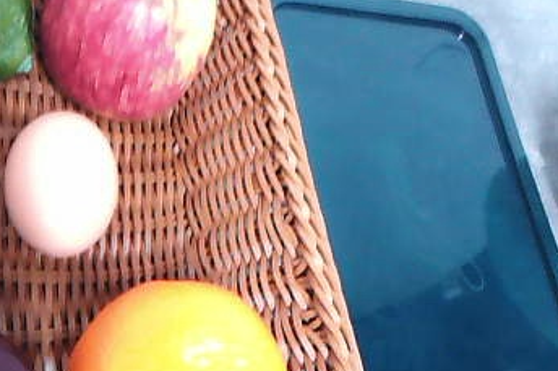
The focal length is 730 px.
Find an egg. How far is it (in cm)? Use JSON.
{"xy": [60, 166], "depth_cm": 27.3}
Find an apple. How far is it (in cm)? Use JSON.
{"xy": [130, 12], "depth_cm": 27.8}
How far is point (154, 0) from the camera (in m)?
0.28
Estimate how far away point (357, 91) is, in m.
0.41
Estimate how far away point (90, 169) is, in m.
0.28
